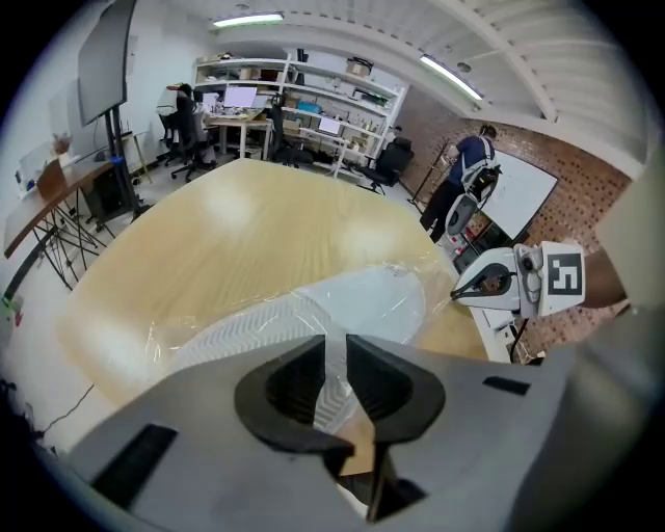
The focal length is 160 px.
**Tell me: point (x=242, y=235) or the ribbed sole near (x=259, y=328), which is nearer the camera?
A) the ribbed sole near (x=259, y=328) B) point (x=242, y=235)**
A

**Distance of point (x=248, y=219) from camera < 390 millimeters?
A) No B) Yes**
B

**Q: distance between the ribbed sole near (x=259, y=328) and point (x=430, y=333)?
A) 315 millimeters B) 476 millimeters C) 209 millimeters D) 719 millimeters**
C

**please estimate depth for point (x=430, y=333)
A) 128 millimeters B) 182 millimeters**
B

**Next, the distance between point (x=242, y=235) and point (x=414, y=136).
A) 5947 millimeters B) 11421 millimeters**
A

